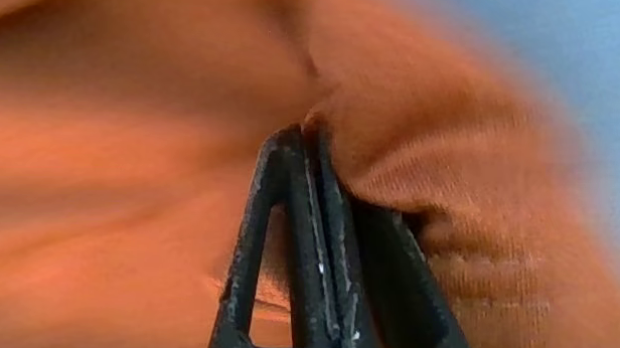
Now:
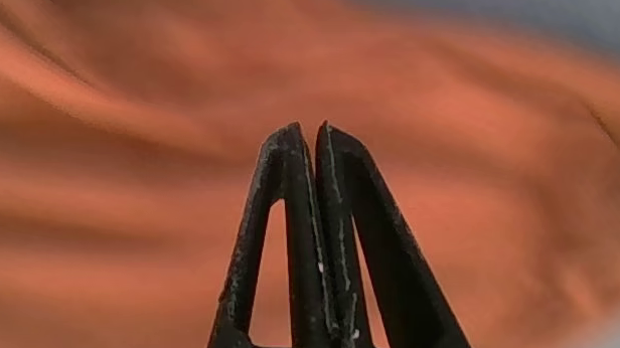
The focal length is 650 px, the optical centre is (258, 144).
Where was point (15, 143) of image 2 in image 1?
out of view
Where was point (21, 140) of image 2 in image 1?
out of view
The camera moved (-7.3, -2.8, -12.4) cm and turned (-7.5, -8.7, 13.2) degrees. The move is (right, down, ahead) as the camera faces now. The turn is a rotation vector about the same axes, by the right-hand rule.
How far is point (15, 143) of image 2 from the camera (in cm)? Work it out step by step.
In image 1: out of view, so can't triangulate
Estimated depth ≈ 25.0 cm
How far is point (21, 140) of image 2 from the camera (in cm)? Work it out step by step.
In image 1: out of view, so can't triangulate
Estimated depth ≈ 25.1 cm
